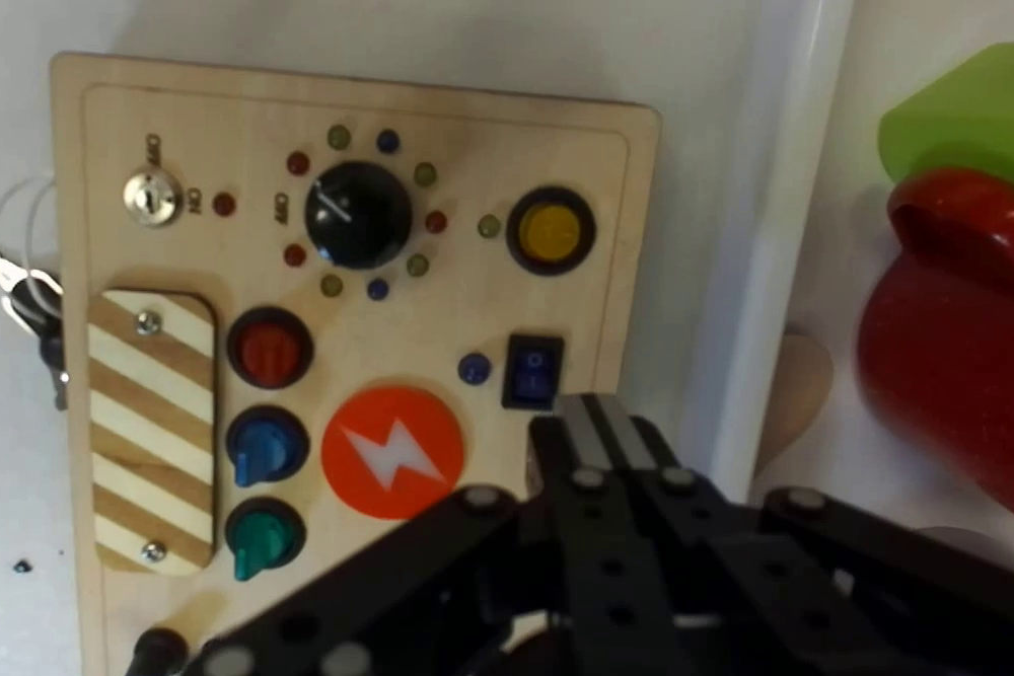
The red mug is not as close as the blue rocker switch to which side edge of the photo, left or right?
left

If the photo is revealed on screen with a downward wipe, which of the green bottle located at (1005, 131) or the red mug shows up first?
the green bottle

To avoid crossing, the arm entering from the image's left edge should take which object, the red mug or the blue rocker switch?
the blue rocker switch

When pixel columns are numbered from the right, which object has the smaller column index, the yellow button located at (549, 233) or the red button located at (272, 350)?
the yellow button

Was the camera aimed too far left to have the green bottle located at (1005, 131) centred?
yes

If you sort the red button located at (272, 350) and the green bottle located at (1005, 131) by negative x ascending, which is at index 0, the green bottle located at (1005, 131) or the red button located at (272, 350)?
the green bottle

